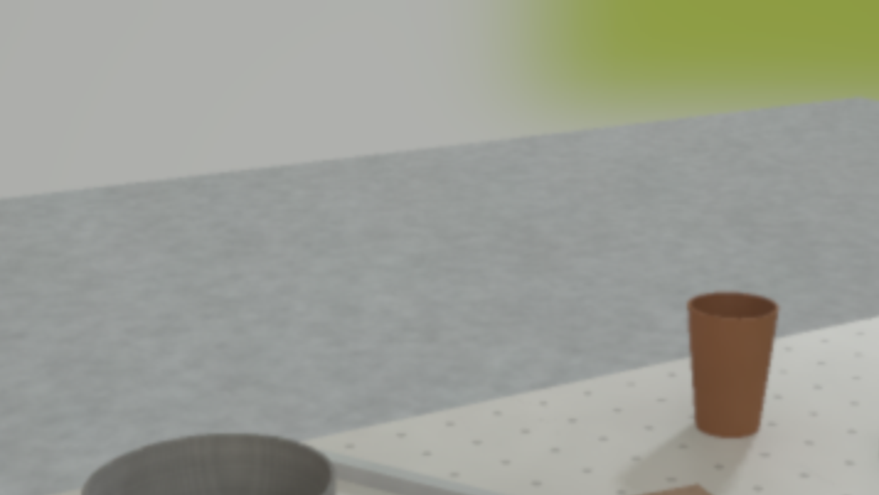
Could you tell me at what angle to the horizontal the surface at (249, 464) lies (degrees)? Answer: 84°
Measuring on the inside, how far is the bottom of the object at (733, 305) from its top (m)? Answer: 0.067 m
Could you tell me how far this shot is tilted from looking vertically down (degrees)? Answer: 75°
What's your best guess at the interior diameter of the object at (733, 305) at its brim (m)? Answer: 0.046 m
